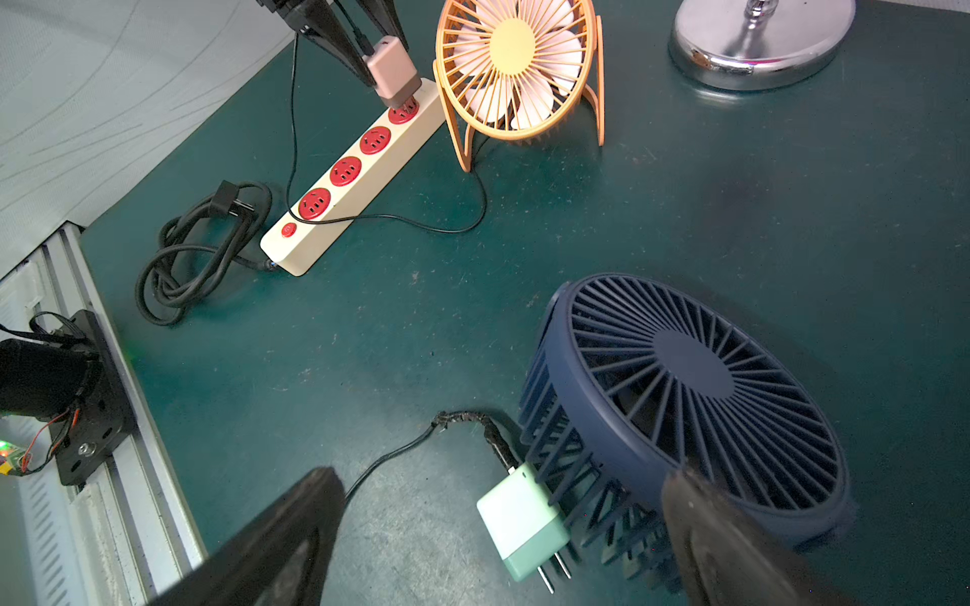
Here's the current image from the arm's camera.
Q: To extend this photo's scene beyond the gripper, continuing away from the navy blue round fan, should I add canvas on the right or left edge?
A: left
Q: Would a gripper nudging the navy blue round fan straight to the image's closest side edge push it left or right?
A: right
